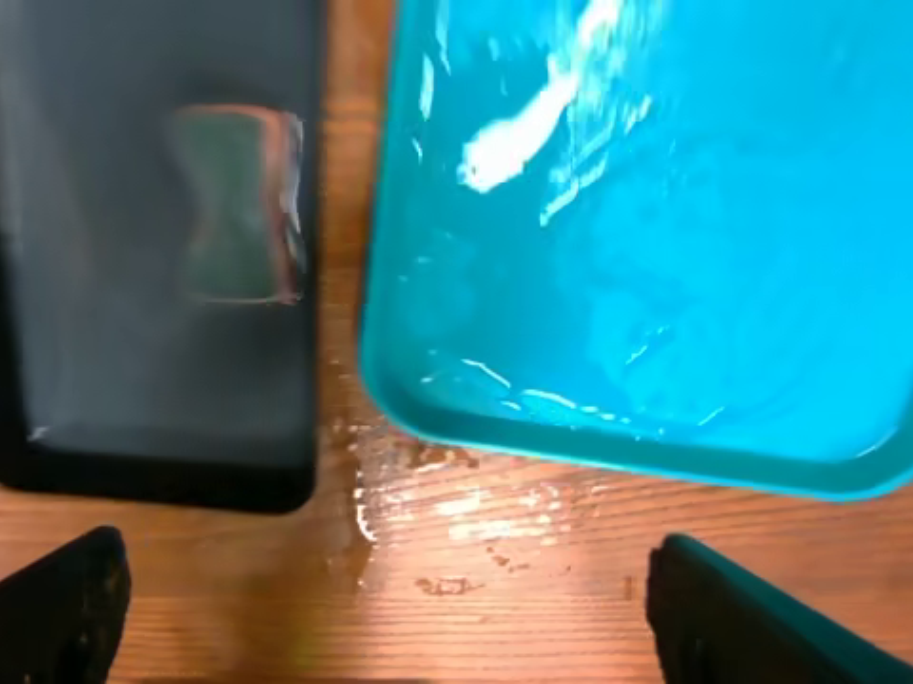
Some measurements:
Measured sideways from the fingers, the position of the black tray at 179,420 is 119 mm to the left.
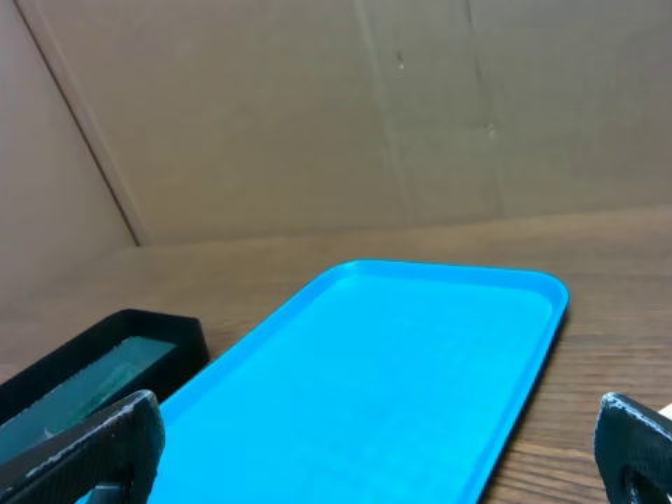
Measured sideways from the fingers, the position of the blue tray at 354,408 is 19 mm to the left.
